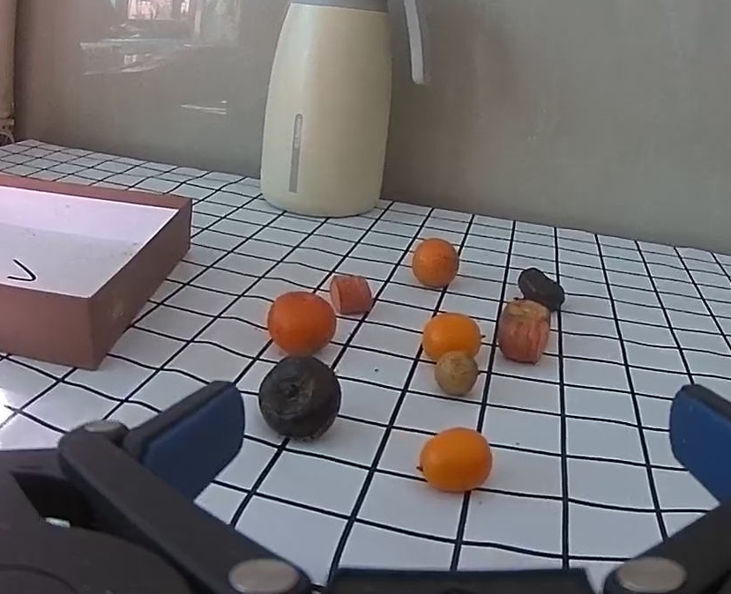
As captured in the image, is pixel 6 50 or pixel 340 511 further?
pixel 6 50

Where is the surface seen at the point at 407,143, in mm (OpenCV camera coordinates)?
(49, -183, 768)

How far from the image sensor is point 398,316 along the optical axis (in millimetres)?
483

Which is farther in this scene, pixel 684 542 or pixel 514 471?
pixel 514 471

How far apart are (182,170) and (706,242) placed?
0.65 meters

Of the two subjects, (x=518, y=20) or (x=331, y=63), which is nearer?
(x=331, y=63)

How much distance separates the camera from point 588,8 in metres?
0.66

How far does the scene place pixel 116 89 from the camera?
0.85 metres

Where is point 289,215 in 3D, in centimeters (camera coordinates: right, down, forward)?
(-8.0, -8.4, 68.1)

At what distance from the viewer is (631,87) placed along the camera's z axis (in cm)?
67.5

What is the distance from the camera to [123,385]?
0.36m

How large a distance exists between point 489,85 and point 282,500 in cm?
57.4

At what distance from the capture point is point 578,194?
735mm

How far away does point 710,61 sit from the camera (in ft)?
2.10

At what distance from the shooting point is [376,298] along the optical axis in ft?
1.68

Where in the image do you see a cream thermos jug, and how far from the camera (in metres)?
(327, 94), 0.633 metres

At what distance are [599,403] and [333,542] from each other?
0.20 meters

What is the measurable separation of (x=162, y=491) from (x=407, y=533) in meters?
0.22
